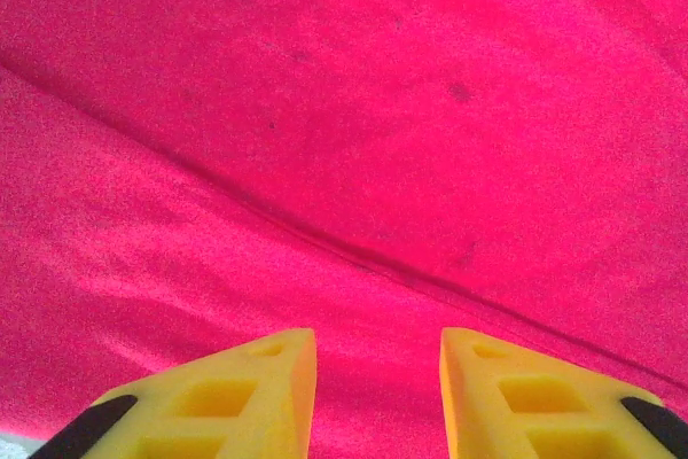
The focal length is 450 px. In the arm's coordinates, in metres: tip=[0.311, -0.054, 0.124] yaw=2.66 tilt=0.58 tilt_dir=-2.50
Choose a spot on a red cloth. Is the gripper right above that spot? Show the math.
Red cloth: pixel (377, 129)
Where the gripper would land: (313, 283)
Offset right in the image ≈ 0.027 m
Offset up in the image ≈ 0.066 m
Image right, in the arm's axes = (cos(yaw), sin(yaw)) = (cos(2.66), sin(2.66)) = (-0.886, 0.463)
Image up, in the arm's axes = (-sin(yaw), cos(yaw)) = (-0.463, -0.886)
Move = offset right · image right + offset up · image up = 0.027 · (-0.886, 0.463) + 0.066 · (-0.463, -0.886) = (-0.054, -0.046) m
New position = tip + move = (0.311, -0.054) + (-0.054, -0.046) = (0.257, -0.100) m
Distance to move = √((-0.054)² + (-0.046)²) = 0.071 m
Lined up (within 0.02 m)? 0.071 ≥ 0.02, so no
